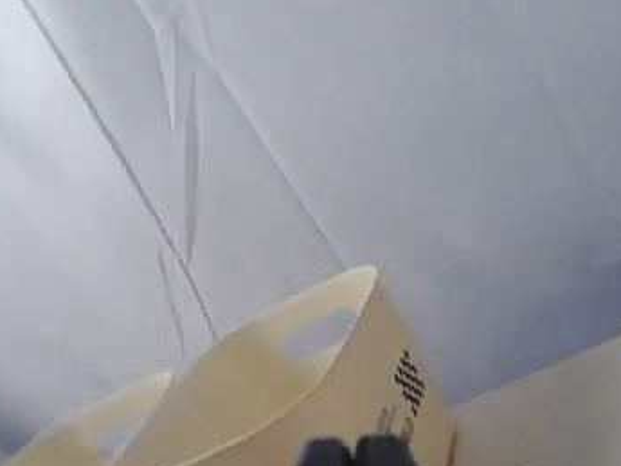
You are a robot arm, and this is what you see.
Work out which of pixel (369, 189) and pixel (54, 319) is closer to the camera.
Pixel (369, 189).

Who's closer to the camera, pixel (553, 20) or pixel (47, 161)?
Pixel (553, 20).

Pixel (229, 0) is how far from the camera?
About 0.783 meters.

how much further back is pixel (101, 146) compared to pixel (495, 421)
About 0.218 meters.

